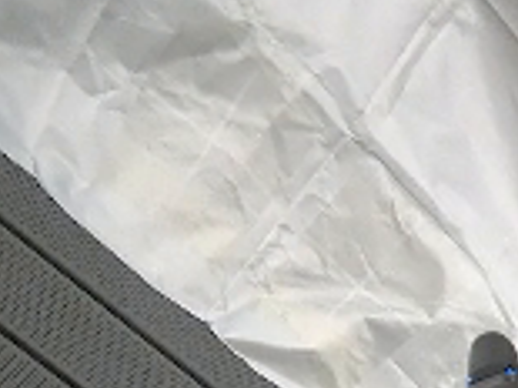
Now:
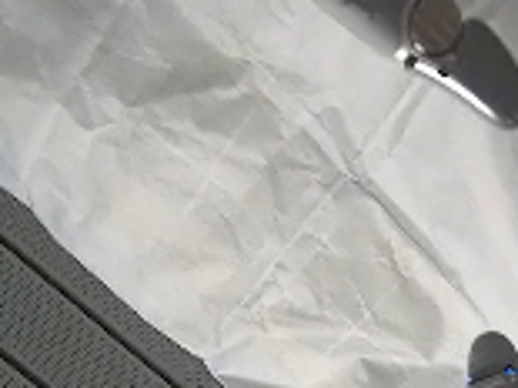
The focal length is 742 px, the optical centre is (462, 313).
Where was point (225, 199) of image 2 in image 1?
[228, 162]
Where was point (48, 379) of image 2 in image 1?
[51, 357]
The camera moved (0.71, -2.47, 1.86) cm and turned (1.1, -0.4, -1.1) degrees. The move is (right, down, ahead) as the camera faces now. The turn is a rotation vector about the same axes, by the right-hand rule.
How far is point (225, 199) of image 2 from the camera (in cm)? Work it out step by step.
Same point in image 1: (228, 162)
Lens distortion: small, but non-square pixels can throw off triangulation
Estimated depth ≈ 70.8 cm
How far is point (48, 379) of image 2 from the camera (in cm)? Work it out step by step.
Same point in image 1: (51, 357)
Lens distortion: small, but non-square pixels can throw off triangulation
Estimated depth ≈ 142.1 cm
